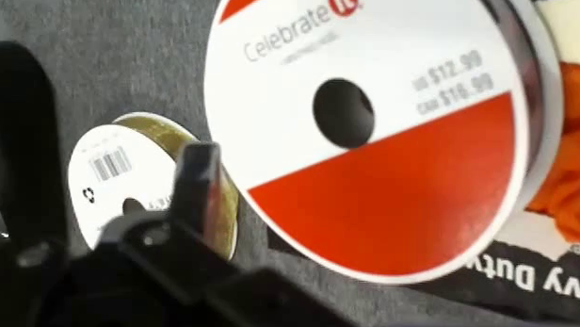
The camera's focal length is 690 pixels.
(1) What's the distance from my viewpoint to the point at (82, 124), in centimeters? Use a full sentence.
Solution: Measured from the camera, the point at (82, 124) is 40.3 cm away.
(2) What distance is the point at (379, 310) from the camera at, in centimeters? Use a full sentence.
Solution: The depth of the point at (379, 310) is 32.7 cm.
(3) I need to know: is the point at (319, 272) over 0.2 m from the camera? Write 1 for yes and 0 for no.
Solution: 1
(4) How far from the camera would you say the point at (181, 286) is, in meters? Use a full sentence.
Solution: The camera sees the point at (181, 286) at a depth of 0.102 m.
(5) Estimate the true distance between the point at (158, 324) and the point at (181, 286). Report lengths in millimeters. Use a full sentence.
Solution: The estimated distance from the point at (181, 286) to the point at (158, 324) is 19 mm.
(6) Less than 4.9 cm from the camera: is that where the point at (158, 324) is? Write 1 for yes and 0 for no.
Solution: 0
